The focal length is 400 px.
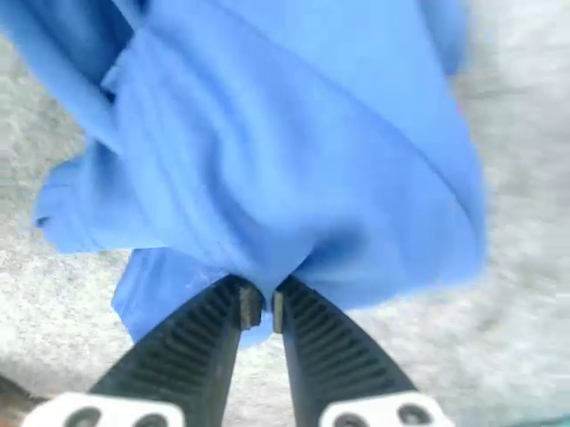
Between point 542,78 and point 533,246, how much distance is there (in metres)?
0.08

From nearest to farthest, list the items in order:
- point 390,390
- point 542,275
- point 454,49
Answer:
point 390,390, point 454,49, point 542,275

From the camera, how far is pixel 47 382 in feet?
0.83

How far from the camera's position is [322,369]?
9.0 centimetres

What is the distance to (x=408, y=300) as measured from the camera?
0.663 feet

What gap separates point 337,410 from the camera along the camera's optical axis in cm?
7.4

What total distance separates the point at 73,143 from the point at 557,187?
20.0 cm

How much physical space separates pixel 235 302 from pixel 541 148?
131 mm

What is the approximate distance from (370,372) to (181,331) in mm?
46

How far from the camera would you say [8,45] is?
14.7 centimetres

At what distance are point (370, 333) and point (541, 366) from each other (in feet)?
0.32

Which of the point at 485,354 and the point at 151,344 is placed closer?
the point at 151,344

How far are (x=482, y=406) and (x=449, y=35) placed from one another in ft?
0.71

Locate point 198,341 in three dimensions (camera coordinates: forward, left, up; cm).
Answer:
(9.7, 2.3, -3.1)

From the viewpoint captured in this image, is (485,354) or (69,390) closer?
(485,354)

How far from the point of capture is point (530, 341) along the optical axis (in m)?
0.21

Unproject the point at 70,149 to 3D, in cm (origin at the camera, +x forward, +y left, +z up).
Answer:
(16.8, 9.3, 2.7)

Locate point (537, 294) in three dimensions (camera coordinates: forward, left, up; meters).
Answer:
(0.196, -0.118, -0.039)

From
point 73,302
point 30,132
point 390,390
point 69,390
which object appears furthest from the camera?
point 69,390

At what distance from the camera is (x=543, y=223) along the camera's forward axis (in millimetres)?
175

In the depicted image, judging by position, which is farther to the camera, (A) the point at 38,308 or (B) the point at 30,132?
(A) the point at 38,308

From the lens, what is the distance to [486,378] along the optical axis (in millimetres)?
229

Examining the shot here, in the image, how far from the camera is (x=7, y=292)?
0.702ft
